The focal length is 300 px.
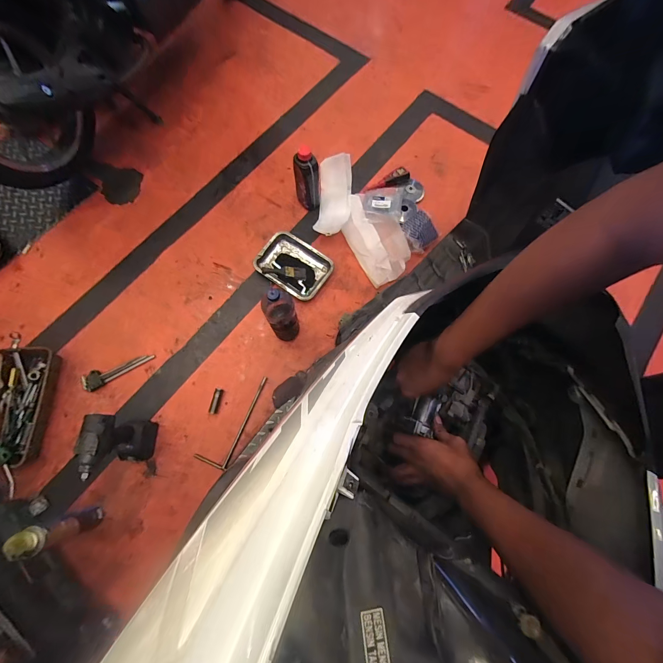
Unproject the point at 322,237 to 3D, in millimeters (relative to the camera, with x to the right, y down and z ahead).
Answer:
(-31, -341, 1099)

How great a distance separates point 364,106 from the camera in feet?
4.592

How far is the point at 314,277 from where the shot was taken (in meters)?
1.099

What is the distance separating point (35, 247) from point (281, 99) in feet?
3.990

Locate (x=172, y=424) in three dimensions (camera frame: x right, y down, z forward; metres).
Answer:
(-0.506, 0.295, 0.965)

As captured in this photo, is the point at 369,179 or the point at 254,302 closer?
the point at 254,302

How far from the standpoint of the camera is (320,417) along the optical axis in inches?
10.73

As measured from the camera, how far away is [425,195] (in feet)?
4.090

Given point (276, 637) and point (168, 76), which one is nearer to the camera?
point (276, 637)

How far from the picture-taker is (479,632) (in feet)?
0.774

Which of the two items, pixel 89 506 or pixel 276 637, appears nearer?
pixel 276 637

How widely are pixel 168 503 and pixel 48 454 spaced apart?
1.355 ft

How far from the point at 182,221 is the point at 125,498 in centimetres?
100.6

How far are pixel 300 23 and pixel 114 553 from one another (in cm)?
240.2

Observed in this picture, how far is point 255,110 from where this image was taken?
4.661ft

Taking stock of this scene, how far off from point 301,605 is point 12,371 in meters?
1.243

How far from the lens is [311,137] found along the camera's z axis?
4.284 ft

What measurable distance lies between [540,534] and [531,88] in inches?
24.24

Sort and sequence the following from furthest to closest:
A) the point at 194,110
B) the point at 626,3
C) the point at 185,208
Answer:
the point at 194,110
the point at 185,208
the point at 626,3

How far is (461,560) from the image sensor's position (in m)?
0.265

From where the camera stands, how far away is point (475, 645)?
0.749 feet

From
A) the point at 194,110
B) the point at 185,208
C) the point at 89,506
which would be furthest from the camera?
the point at 194,110

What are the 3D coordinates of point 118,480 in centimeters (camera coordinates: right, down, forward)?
(-64.4, 45.0, 91.4)
